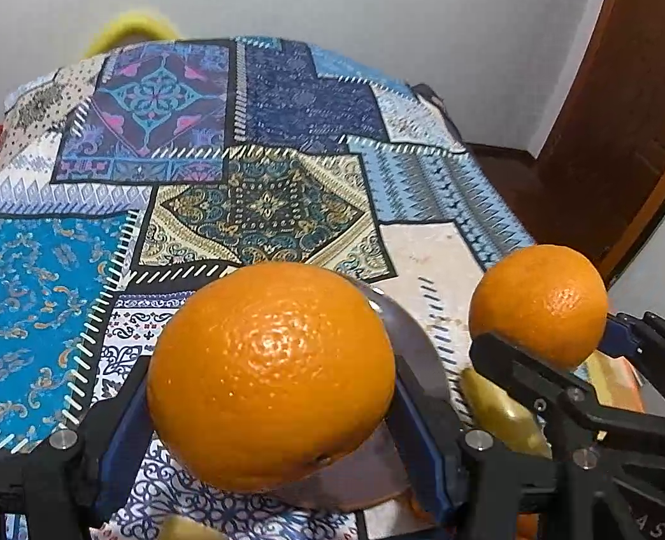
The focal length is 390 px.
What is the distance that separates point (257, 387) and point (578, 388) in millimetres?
103

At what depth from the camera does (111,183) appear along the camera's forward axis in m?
0.366

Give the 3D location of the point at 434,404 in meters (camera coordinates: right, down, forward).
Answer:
(0.027, 0.034, 0.094)

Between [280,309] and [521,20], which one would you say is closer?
[280,309]

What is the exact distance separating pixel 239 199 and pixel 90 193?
0.164 metres

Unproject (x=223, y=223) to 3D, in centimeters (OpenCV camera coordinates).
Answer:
(-10.5, -4.5, 36.8)

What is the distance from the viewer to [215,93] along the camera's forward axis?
1.468 ft

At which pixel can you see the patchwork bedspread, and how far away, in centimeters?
(16,296), 23.9 centimeters

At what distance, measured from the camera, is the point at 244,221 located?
0.376 metres

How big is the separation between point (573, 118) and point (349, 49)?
1352mm

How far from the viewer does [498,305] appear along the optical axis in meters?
0.145

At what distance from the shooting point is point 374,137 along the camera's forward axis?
501 millimetres

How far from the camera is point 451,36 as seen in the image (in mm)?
1402

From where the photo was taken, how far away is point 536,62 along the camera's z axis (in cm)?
163.4

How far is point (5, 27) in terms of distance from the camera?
73.4 cm

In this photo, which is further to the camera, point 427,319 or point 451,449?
point 427,319

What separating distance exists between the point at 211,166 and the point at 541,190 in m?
2.108

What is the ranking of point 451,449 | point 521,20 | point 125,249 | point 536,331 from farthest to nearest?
point 521,20 → point 125,249 → point 536,331 → point 451,449
